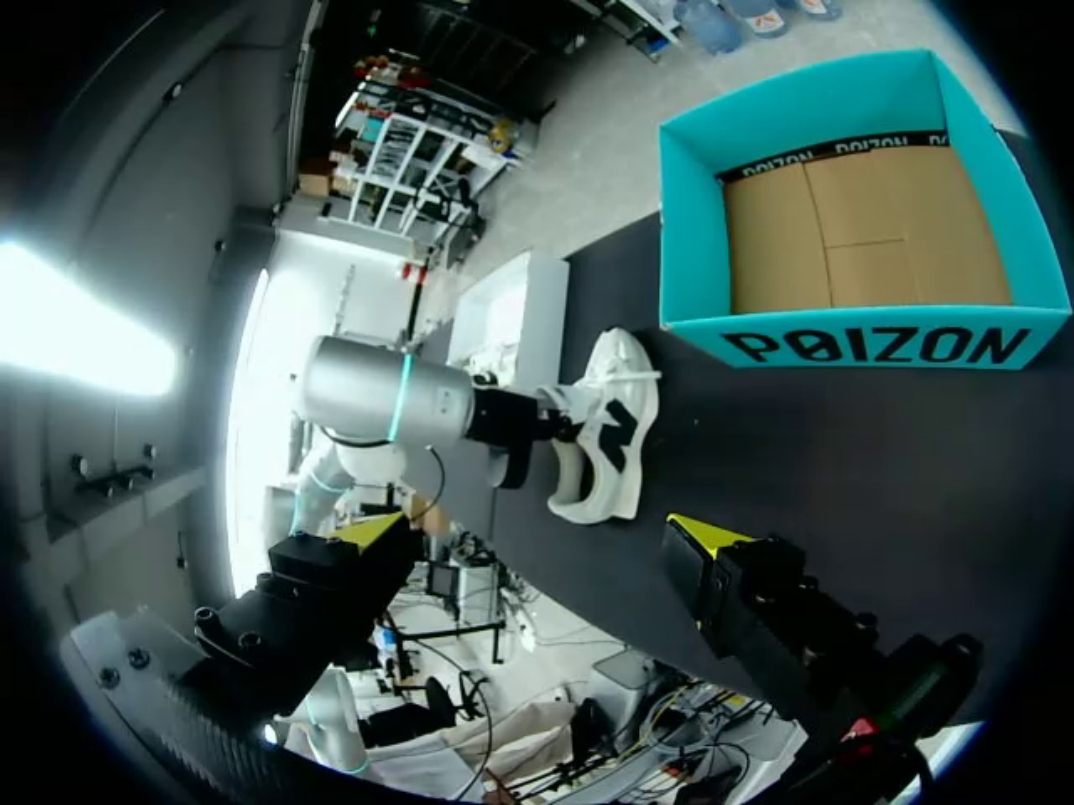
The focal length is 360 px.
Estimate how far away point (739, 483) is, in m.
0.366
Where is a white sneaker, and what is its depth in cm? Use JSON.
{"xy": [613, 401], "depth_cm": 47.9}
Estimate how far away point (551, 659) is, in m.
1.603
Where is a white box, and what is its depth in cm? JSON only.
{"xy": [509, 317], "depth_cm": 89.4}
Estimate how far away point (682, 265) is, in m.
0.333
